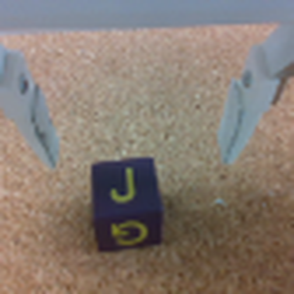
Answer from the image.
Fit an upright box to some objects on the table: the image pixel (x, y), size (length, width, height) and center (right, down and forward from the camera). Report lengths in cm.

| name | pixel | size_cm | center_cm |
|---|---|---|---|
| dark purple cube | [124, 194] | [3.6, 3.5, 3.5] | [-1.1, 3.2, 20.1] |

